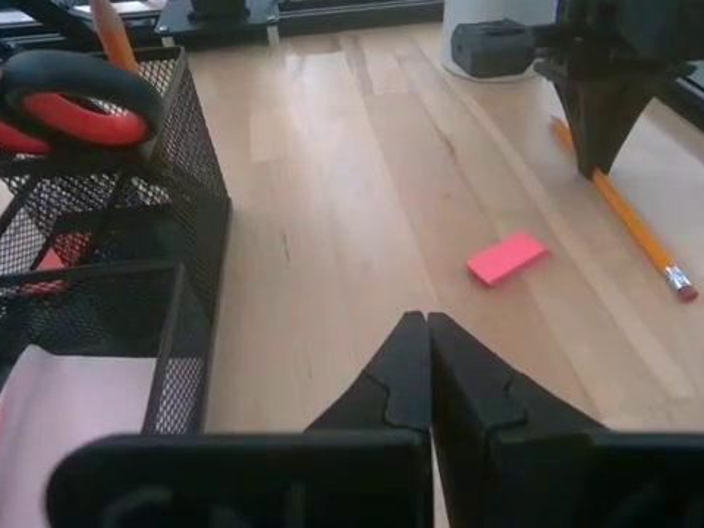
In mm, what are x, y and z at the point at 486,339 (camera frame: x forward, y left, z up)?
(224, -64, -36)

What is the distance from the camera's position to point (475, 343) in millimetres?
88

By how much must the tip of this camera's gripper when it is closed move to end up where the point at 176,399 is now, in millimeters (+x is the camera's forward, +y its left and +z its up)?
(71, 81, -31)

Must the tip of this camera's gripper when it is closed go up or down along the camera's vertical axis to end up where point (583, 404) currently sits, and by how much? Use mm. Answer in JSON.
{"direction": "down", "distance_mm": 41}

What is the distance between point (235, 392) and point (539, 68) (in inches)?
10.14

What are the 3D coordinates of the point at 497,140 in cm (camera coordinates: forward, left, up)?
(35.0, -10.9, 9.2)

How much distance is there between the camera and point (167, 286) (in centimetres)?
20.5

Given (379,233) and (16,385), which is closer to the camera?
(16,385)

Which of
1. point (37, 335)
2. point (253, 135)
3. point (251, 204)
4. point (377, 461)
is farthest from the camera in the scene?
point (253, 135)

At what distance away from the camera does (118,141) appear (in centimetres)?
16.3

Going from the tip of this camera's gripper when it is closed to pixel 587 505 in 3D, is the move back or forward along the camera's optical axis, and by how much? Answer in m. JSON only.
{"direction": "back", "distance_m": 0.068}

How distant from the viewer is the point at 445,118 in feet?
1.24

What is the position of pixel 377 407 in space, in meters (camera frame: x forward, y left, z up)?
(0.064, -0.004, -0.019)

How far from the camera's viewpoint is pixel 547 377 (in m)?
0.21

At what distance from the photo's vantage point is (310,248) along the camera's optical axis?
279mm

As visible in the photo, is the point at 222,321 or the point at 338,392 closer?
the point at 338,392

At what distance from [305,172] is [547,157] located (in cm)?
17.1

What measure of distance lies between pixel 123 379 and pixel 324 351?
86 mm

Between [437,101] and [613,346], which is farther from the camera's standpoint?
[437,101]

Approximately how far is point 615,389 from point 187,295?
0.19 metres

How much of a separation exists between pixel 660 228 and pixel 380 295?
17.2 centimetres

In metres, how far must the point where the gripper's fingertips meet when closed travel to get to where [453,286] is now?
0.15

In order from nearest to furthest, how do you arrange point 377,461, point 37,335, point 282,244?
point 377,461
point 37,335
point 282,244

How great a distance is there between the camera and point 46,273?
0.20m

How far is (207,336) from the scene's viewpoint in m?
0.23

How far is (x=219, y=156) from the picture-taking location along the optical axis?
35.6 cm

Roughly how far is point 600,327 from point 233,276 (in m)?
0.19
